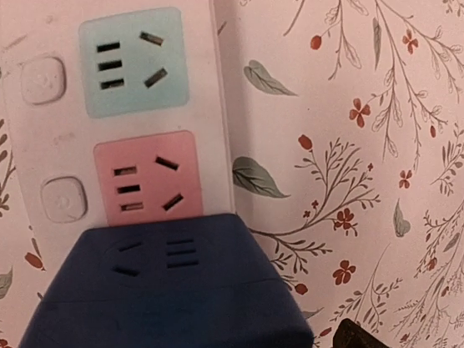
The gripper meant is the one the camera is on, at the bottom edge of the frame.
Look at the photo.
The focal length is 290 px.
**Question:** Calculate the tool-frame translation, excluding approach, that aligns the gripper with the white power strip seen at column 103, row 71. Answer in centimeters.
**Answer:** Move 3.5 cm to the left and 8.9 cm up.

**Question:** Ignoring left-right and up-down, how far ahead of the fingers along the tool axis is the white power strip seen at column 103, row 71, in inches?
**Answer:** 1.1 in or so.

